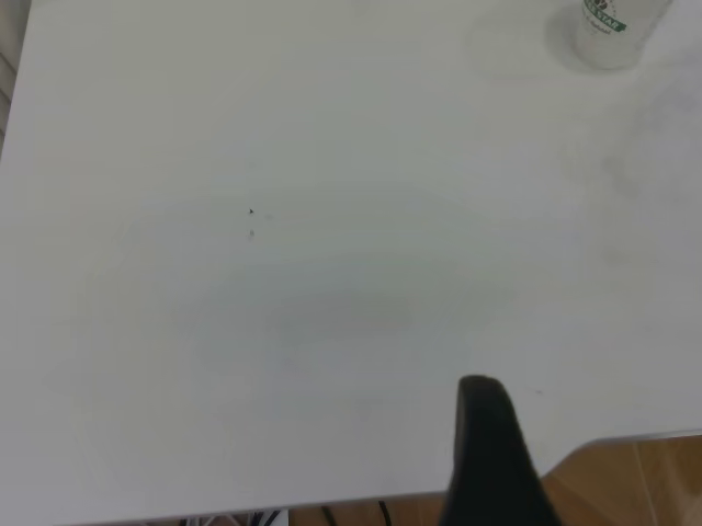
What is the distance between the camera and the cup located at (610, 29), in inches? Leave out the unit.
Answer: 21.9
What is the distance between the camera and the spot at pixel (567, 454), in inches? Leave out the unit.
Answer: 18.1
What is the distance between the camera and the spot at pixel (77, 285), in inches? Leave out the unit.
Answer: 20.9
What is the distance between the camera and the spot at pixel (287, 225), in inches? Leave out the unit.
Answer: 21.5
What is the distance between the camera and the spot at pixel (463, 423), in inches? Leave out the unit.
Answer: 4.2
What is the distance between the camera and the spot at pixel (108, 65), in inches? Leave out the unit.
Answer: 24.6
